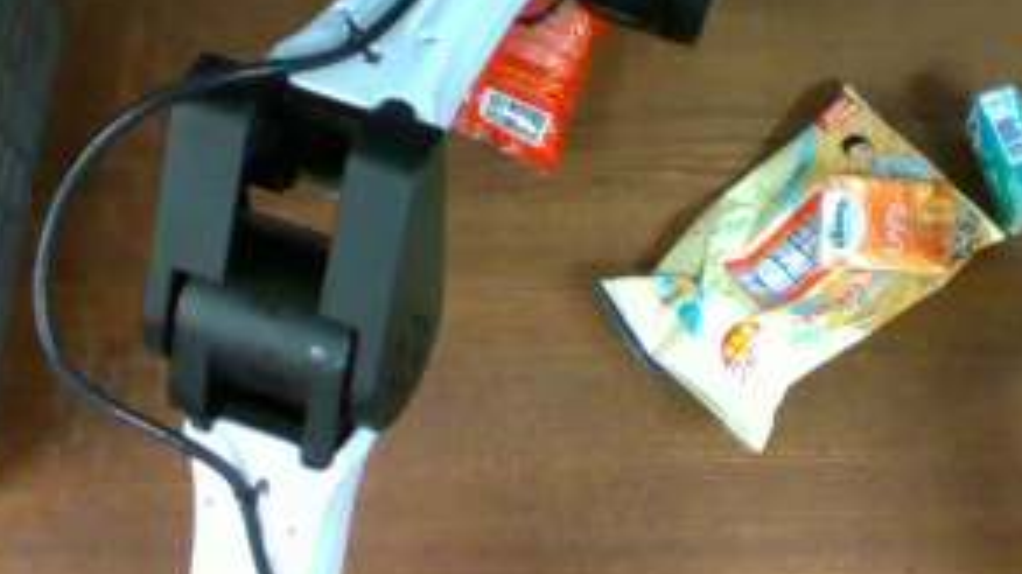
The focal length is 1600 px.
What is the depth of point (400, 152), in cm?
53.0
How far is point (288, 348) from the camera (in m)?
0.56
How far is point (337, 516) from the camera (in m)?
0.63
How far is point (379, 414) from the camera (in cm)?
56.7
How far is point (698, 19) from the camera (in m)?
0.88
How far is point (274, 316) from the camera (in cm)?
55.8
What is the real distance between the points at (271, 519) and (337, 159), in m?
0.14
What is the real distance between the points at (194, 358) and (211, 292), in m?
0.03
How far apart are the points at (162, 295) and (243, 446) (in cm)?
6.6
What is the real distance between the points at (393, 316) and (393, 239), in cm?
3.1
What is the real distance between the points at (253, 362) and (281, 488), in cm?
5.7
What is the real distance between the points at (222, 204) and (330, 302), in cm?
5.0
